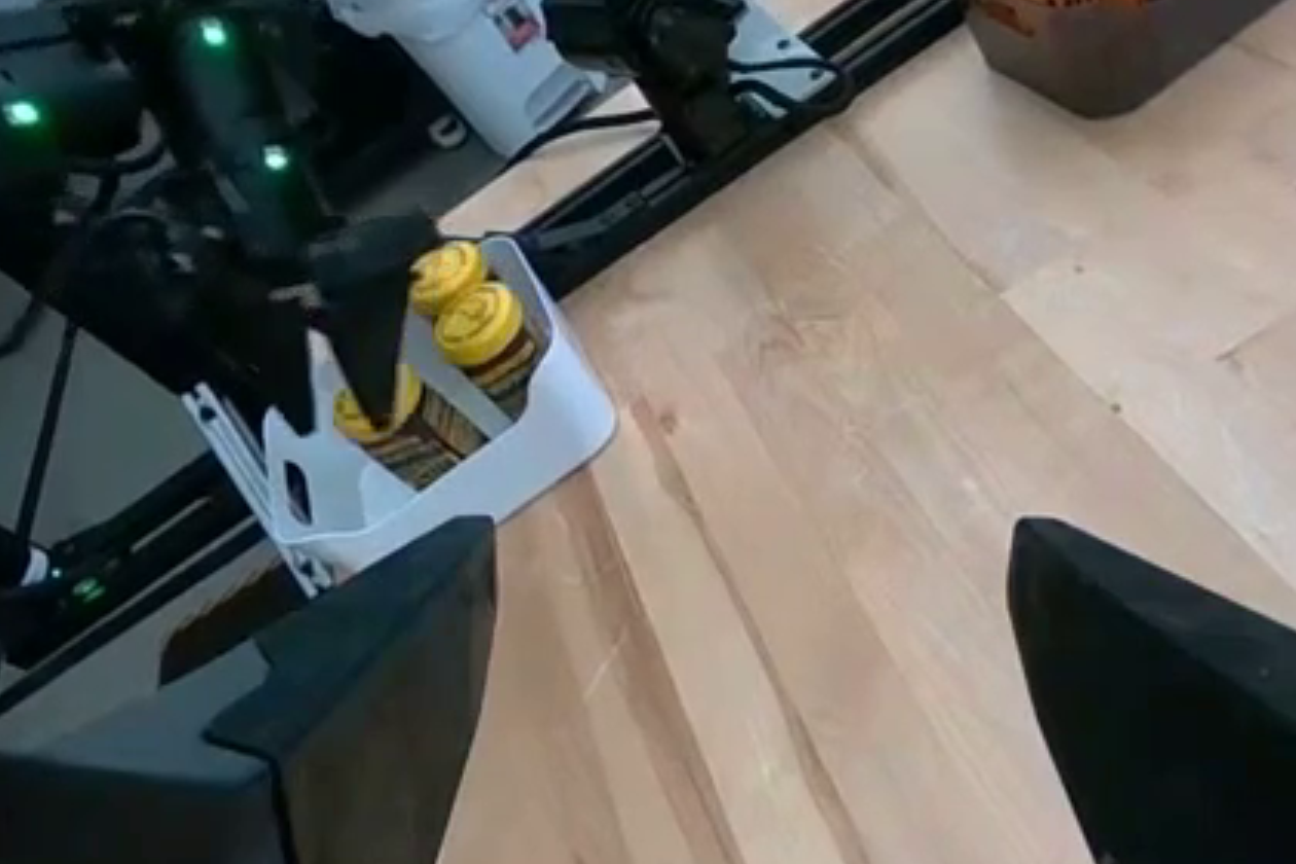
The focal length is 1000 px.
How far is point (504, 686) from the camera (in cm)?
51.7
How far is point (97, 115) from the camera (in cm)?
41.9
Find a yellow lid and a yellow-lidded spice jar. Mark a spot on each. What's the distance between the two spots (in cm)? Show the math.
Yellow lid: pixel (479, 325), depth ≈ 53.2 cm
Yellow-lidded spice jar: pixel (430, 436), depth ≈ 54.5 cm
Gap across the image ≈ 6.7 cm
Depth gap = 54.5 - 53.2 = 1.3 cm
Total distance = √(gap across the image² + depth gap²) = √(6.7² + 1.3²) = 6.8 cm
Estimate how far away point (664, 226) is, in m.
0.677
